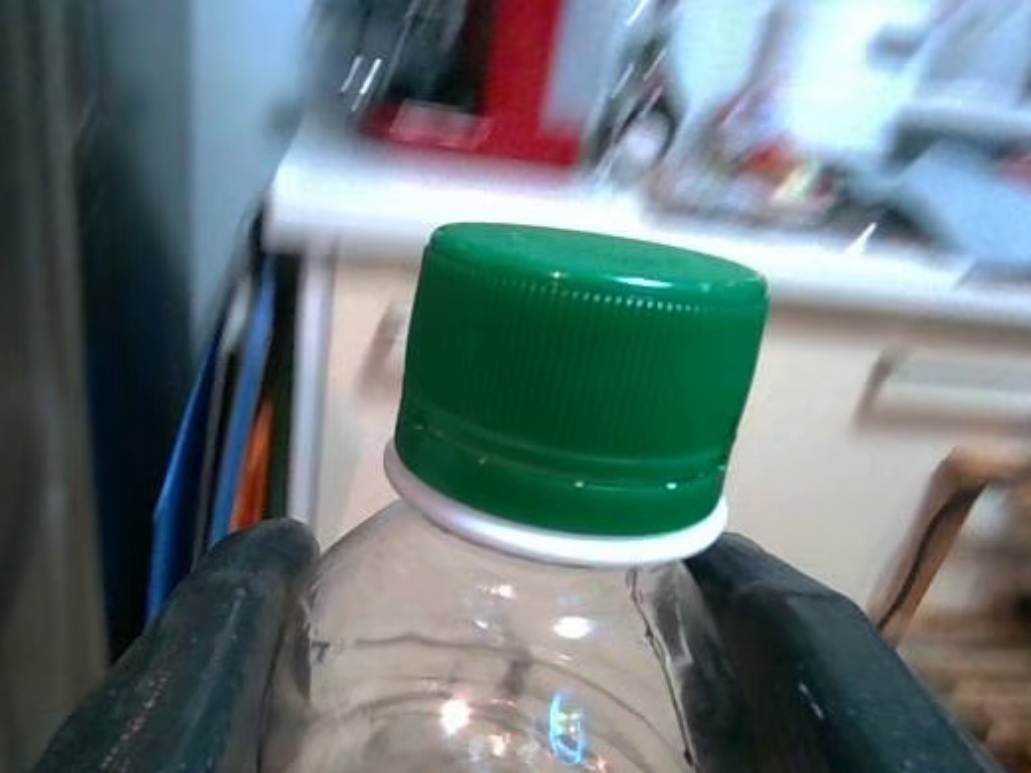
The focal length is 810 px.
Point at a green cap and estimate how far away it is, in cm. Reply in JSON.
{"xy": [577, 368], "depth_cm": 6.0}
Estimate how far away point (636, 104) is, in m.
0.837
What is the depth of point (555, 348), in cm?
6.0
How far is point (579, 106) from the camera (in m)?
0.858
